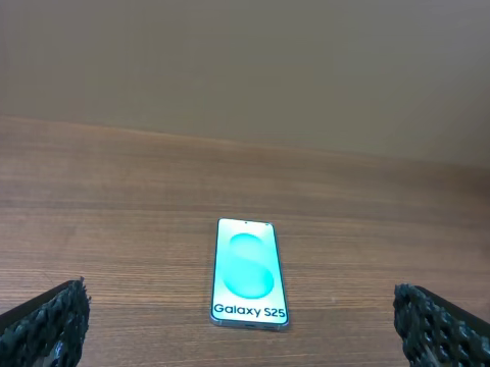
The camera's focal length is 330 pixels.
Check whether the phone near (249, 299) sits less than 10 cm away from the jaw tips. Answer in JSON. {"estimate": false}
